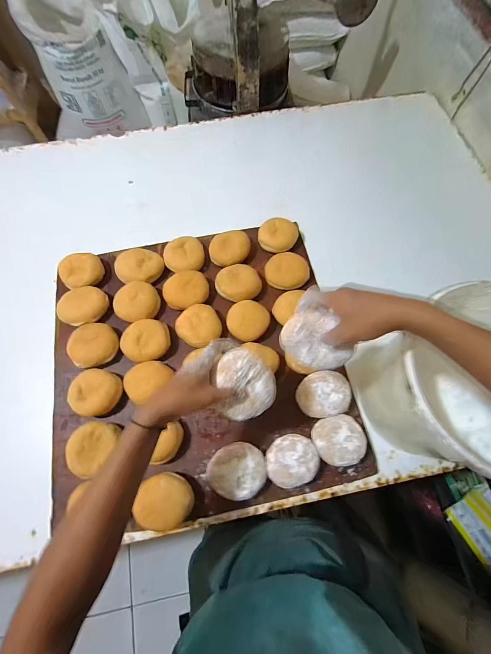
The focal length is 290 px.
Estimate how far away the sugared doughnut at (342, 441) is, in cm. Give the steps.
Opposite edges: (312, 440), (367, 440)
Actual span ≈ 10.0 cm
Apparent span = 367 - 312 = 55 px
Depth = focal length * actual span / apparent span = 290 * 10.0 / 55 = 52.7 cm
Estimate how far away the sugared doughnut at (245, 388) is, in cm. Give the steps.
Opposite edges: (244, 345), (244, 421)
Actual span ≈ 10.8 cm
Apparent span = 421 - 345 = 76 px
Depth = focal length * actual span / apparent span = 290 * 10.8 / 76 = 41.2 cm
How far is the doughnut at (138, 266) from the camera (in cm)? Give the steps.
Opposite edges: (113, 266), (164, 266)
Actual span ≈ 11.4 cm
Apparent span = 164 - 113 = 51 px
Depth = focal length * actual span / apparent span = 290 * 11.4 / 51 = 64.8 cm
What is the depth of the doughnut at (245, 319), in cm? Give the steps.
Opposite edges: (225, 321), (270, 321)
Actual span ≈ 9.1 cm
Apparent span = 270 - 225 = 45 px
Depth = focal length * actual span / apparent span = 290 * 9.1 / 45 = 58.6 cm
